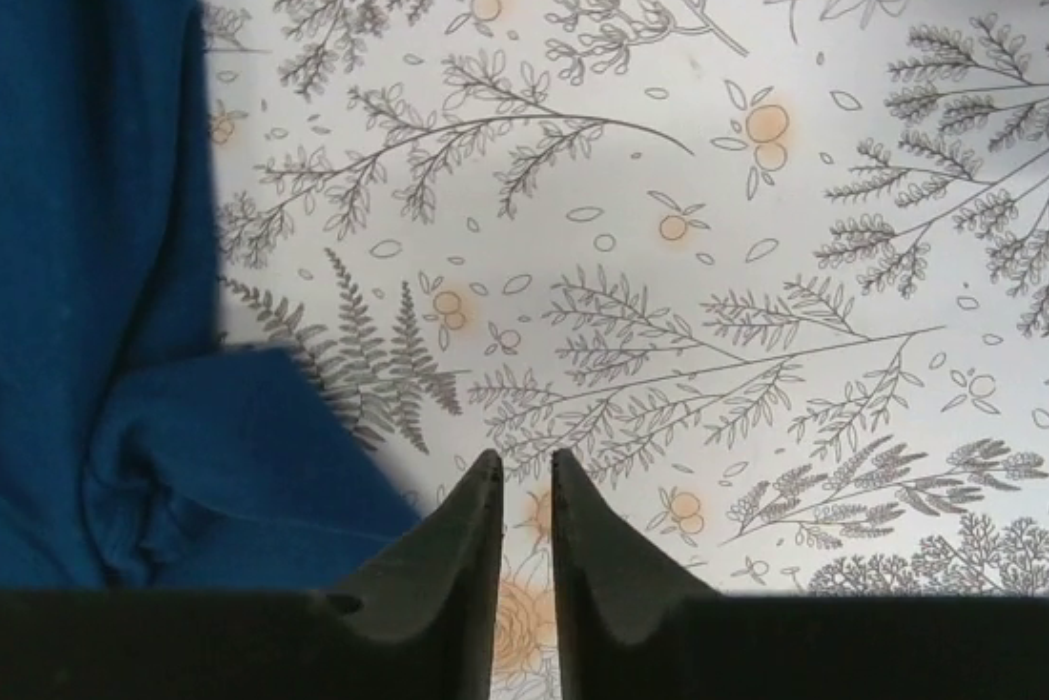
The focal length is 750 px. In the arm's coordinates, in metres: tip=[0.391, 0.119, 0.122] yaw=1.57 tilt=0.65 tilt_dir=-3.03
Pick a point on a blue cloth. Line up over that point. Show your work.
Blue cloth: pixel (102, 451)
Where the gripper would land: (557, 352)
Error right in the picture ≈ -0.131 m
Error up in the picture ≈ -0.020 m
Picture right, in the arm's axes = (cos(yaw), sin(yaw)) = (cos(1.57), sin(1.57)) = (0.001, 1.000)
Picture up, in the arm's axes = (-sin(yaw), cos(yaw)) = (-1.000, 0.001)
Move = error right · picture right + error up · picture up = -0.131 · (0.001, 1.000) + (-0.020) · (-1.000, 0.001) = (0.020, -0.131) m
Target = tip + move = (0.391, 0.119) + (0.020, -0.131) = (0.411, -0.012) m
Distance to move = √(0.020² + (-0.131)²) = 0.133 m
Already lined up (within 0.02 m)? 0.133 ≥ 0.02, so no
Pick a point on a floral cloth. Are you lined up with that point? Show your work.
Floral cloth: pixel (742, 199)
Where the gripper would land: (557, 352)
Error right in the picture ≈ 0.059 m
Error up in the picture ≈ 0.051 m
Picture right, in the arm's axes = (cos(yaw), sin(yaw)) = (cos(1.57), sin(1.57)) = (0.001, 1.000)
Picture up, in the arm's axes = (-sin(yaw), cos(yaw)) = (-1.000, 0.001)
Move = error right · picture right + error up · picture up = 0.059 · (0.001, 1.000) + 0.051 · (-1.000, 0.001) = (-0.051, 0.059) m
Target = tip + move = (0.391, 0.119) + (-0.051, 0.059) = (0.340, 0.178) m
Distance to move = √((-0.051)² + 0.059²) = 0.078 m
Lined up (within 0.02 m)? 0.078 ≥ 0.02, so no
